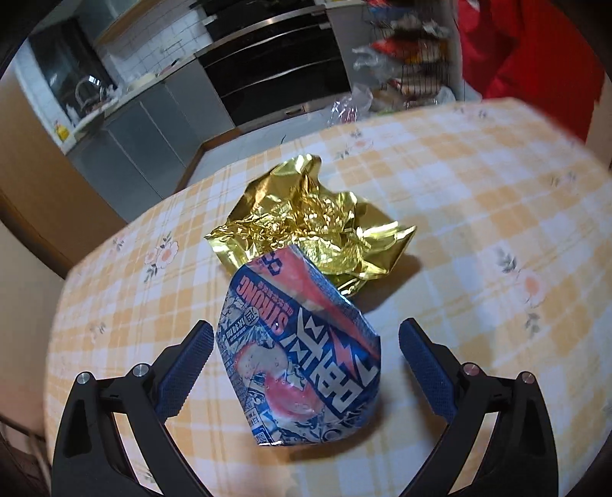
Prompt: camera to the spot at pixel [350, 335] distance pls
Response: roughly 7.9 cm

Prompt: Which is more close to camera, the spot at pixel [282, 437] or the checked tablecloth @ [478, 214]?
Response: the spot at pixel [282, 437]

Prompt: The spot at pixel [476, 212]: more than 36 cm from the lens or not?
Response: no

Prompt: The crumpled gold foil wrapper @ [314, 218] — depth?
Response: roughly 16.2 cm

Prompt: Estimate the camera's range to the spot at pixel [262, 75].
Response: roughly 124.7 cm

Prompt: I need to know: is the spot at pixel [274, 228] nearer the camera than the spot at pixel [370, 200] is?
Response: yes

